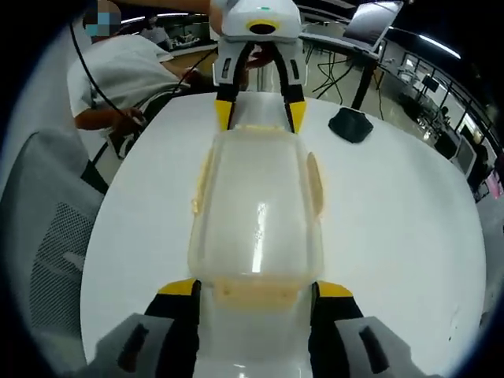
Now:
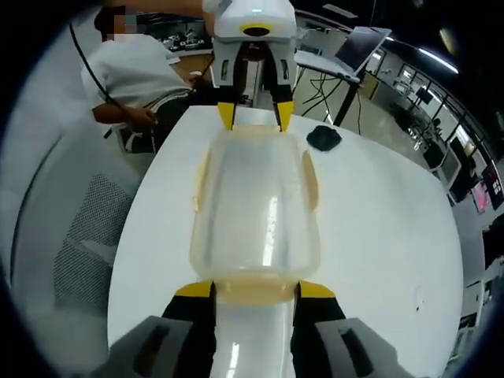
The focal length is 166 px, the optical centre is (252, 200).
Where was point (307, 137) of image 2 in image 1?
[329, 123]
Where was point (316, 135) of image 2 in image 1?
[341, 120]
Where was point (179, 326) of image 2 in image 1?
on the gripper
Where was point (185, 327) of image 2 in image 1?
on the gripper
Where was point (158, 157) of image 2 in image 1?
[125, 165]
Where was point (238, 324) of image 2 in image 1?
out of view
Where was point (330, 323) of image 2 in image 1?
on the gripper
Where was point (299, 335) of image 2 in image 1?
on the gripper
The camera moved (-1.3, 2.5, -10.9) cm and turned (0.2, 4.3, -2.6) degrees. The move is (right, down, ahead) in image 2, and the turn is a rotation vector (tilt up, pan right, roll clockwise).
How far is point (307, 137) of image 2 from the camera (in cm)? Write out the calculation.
Match in image 1: (329, 123)
Lens distortion: too large to triangulate
Depth by eye ≈ 34.4 cm
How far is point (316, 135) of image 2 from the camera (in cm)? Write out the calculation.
Match in image 1: (341, 120)
Lens distortion: too large to triangulate
Depth by eye ≈ 32.7 cm
